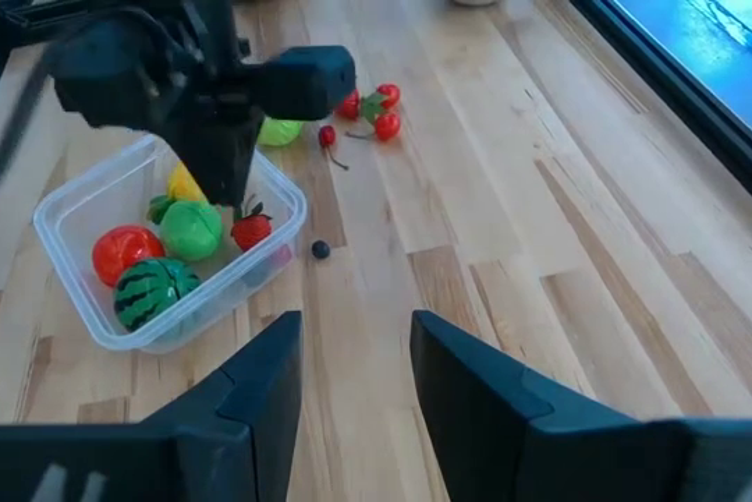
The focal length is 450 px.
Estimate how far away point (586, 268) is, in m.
0.349
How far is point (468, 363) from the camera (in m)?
0.076
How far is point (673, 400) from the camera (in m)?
0.289
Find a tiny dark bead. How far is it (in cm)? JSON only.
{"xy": [318, 248], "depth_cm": 38.2}
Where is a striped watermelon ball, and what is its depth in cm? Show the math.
Pixel: (160, 279)
Edges: (116, 310), (183, 263)
Size in pixels = sqrt((183 - 116)^2 + (310 - 263)^2) = 82 px
Actual size: about 5.8 cm
Distance from the camera = focal length * actual size / size in pixels = 450 * 5.8 / 82 = 31.8 cm
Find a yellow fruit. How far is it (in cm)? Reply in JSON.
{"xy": [178, 194], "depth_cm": 39.2}
